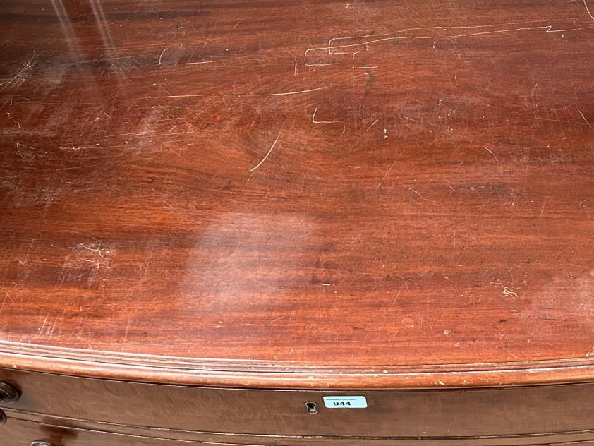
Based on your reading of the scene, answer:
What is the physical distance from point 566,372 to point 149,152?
1.73 ft

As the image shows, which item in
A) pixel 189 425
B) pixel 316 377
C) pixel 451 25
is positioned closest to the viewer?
pixel 316 377

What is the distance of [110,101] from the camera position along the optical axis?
3.29ft

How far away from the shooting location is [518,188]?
32.8 inches

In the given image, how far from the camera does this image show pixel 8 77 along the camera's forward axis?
106 cm

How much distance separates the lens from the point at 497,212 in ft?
2.67

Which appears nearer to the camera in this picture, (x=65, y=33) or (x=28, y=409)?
(x=28, y=409)

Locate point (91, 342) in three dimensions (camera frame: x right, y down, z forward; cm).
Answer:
(-20, 12, 78)

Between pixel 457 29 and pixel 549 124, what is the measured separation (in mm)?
205

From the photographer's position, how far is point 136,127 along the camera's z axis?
3.18 ft

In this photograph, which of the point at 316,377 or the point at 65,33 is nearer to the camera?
the point at 316,377

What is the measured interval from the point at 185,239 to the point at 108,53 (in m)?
0.35

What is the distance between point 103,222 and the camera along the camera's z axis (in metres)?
0.87

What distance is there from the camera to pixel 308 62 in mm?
1008

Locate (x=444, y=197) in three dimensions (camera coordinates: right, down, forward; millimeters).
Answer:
(157, -27, 836)

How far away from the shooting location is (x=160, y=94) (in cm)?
100

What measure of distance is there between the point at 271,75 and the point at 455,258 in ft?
1.19

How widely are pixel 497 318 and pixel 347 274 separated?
6.0 inches

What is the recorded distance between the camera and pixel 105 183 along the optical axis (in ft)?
2.99

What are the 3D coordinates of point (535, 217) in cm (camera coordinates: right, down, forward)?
(25, -1, 80)

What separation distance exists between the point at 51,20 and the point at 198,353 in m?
0.60

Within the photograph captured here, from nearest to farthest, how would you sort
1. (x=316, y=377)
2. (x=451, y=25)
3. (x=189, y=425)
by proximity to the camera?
(x=316, y=377) → (x=189, y=425) → (x=451, y=25)

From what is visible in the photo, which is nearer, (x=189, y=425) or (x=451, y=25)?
(x=189, y=425)
